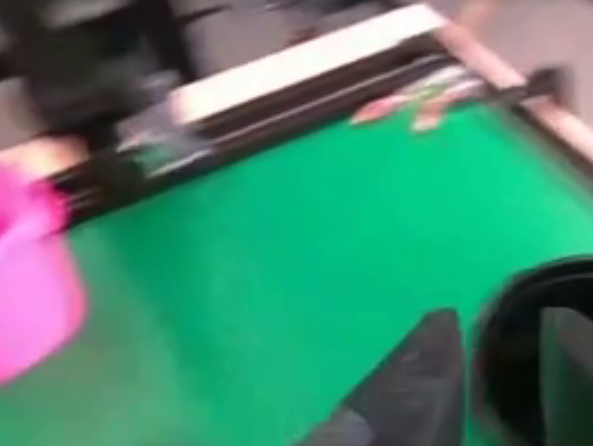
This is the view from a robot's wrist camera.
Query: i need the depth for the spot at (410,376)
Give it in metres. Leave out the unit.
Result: 0.081
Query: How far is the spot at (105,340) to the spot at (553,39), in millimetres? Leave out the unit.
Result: 2212
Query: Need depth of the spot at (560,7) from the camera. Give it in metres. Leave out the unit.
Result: 2.596
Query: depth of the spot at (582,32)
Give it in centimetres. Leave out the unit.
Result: 243.6
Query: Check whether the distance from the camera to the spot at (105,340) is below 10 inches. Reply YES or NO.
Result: NO
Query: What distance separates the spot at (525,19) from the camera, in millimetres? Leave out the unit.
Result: 2592
